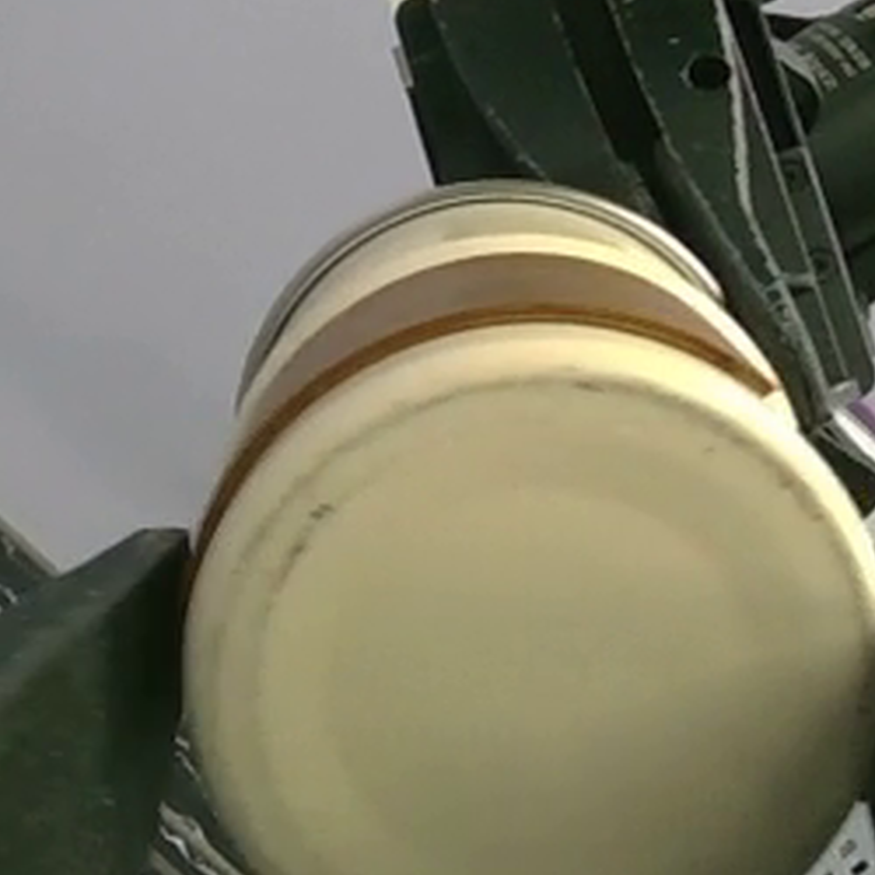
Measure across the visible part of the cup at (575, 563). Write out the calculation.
Physical size ≈ 6.3 cm
Edges: (206, 781), (800, 431)
Apparent size = √((800 - 206)² + (781 - 431)²) = 689 px
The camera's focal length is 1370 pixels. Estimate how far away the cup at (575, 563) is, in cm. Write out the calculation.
Distance from the camera = focal length · physical size / apparent size = 1370 · 6.3 / 689 = 12.5 cm
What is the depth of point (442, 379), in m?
0.116
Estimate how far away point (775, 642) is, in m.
0.122
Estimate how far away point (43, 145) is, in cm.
94.1
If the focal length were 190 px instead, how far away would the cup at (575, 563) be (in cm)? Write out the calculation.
Distance from the camera = focal length · physical size / apparent size = 190 · 6.3 / 689 = 1.7 cm
